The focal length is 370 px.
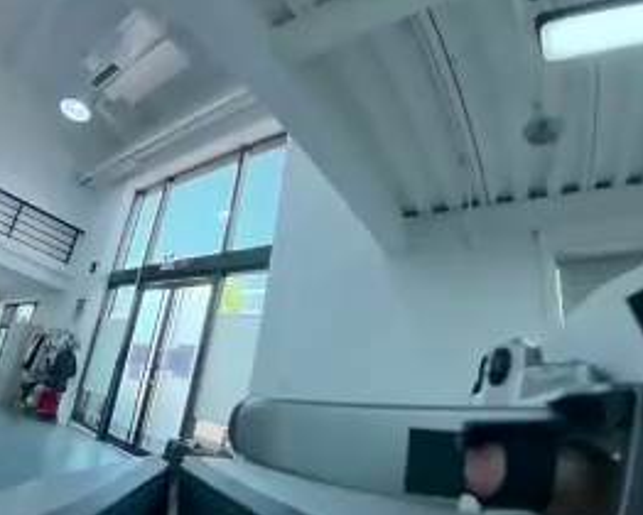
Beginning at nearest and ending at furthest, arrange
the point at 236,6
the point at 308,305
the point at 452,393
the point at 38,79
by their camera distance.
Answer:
the point at 236,6
the point at 452,393
the point at 308,305
the point at 38,79

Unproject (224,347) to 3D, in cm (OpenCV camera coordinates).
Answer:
(-106.8, 104.0, 409.6)

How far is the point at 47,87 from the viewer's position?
494.0 cm

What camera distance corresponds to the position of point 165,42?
174.23 inches

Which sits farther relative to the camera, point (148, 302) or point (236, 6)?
point (148, 302)

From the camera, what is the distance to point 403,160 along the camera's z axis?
2.708 m

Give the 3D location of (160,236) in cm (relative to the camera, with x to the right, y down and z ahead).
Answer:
(-250.4, -35.7, 549.2)

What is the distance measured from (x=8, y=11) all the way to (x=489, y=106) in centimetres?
611.8

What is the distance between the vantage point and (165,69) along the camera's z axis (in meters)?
4.813

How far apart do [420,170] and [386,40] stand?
1.125m

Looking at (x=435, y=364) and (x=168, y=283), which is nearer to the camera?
(x=435, y=364)

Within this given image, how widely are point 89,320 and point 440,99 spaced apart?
225.53 inches

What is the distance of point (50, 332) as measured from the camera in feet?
16.062

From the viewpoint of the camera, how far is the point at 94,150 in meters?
6.308

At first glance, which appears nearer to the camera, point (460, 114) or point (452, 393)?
point (460, 114)

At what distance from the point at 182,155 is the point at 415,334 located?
439.5cm

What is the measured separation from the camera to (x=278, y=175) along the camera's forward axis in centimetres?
486.4

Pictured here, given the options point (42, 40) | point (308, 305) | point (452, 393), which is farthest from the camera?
point (42, 40)

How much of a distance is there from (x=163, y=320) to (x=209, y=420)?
1.641 m

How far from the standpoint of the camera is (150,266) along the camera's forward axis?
16.985 feet

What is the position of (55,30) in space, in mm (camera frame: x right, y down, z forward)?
(-3614, -3572, 4044)

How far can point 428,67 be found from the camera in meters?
1.978

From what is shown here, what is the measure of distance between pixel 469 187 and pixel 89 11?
5157mm
